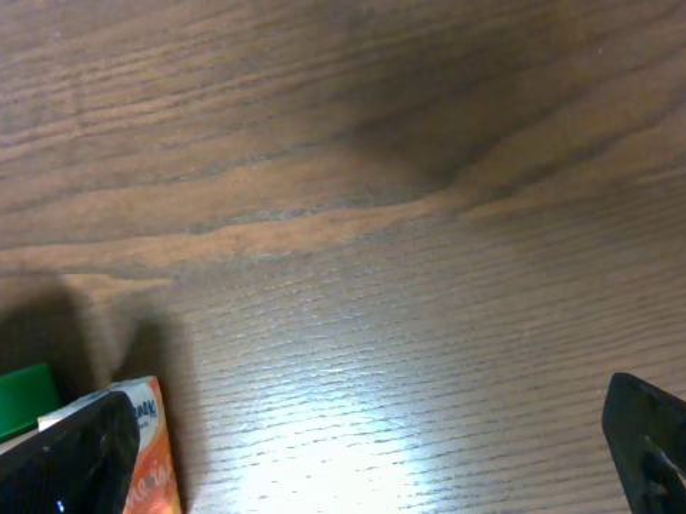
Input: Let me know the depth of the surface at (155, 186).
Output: around 8.9 inches
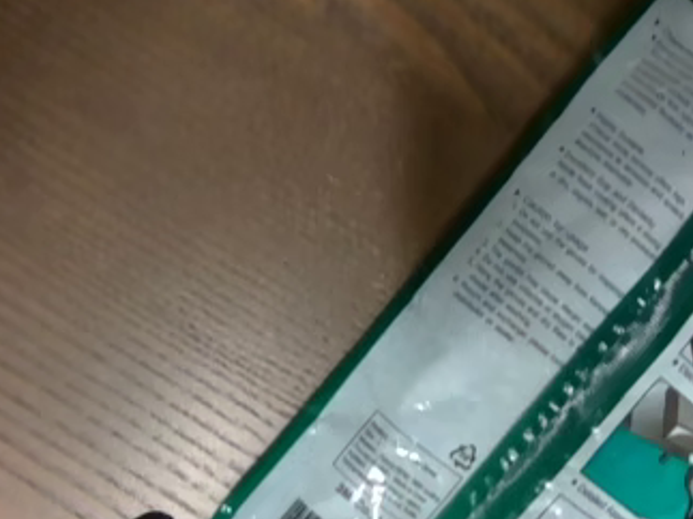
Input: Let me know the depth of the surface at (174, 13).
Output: around 8.9 inches
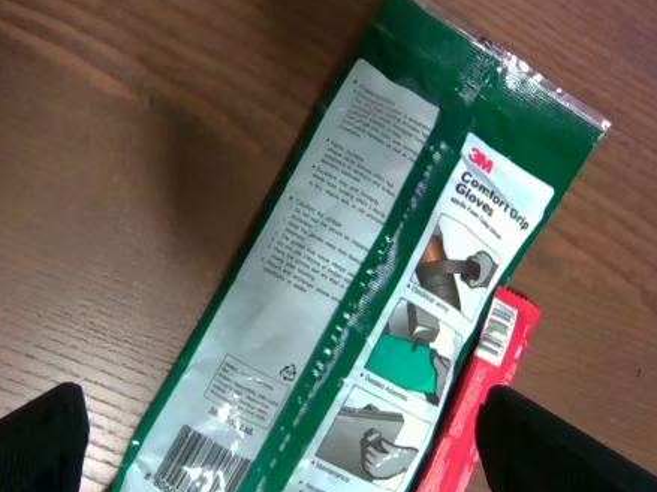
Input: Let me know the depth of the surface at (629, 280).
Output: around 12.0 inches
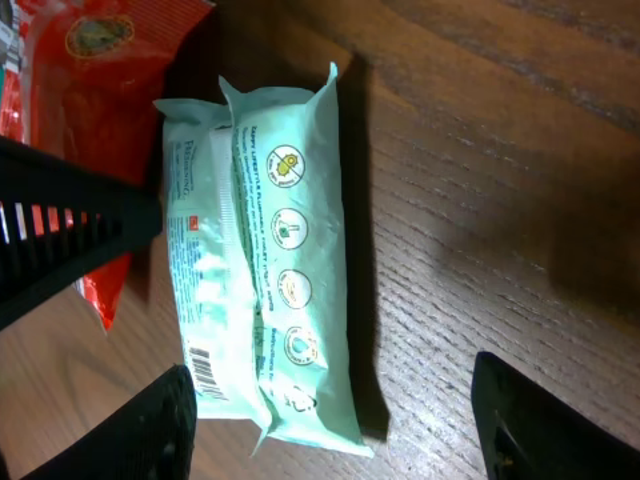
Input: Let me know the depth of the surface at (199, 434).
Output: around 8.1 inches
